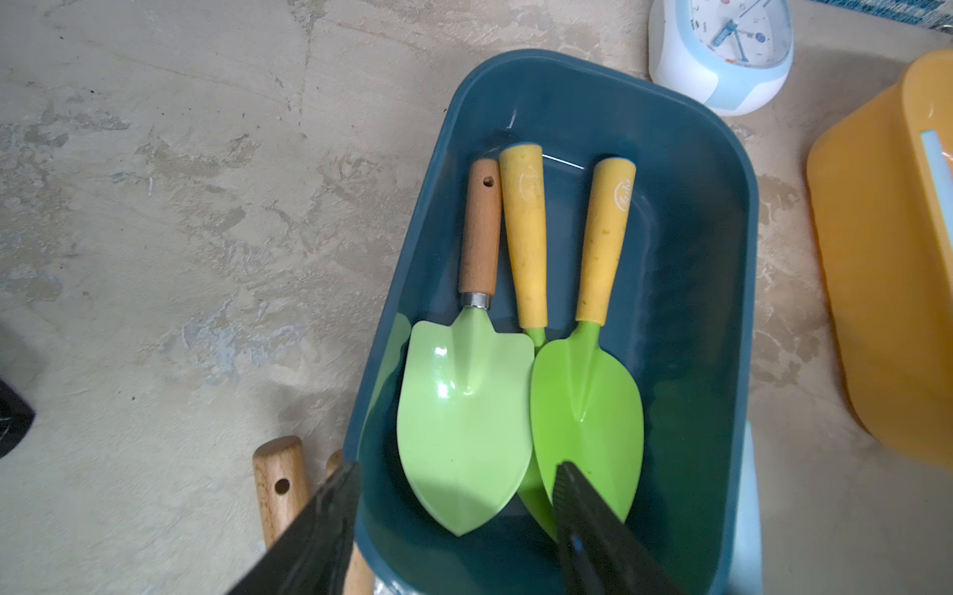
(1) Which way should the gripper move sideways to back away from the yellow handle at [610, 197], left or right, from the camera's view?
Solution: left
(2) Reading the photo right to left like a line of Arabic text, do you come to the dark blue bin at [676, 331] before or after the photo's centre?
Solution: before
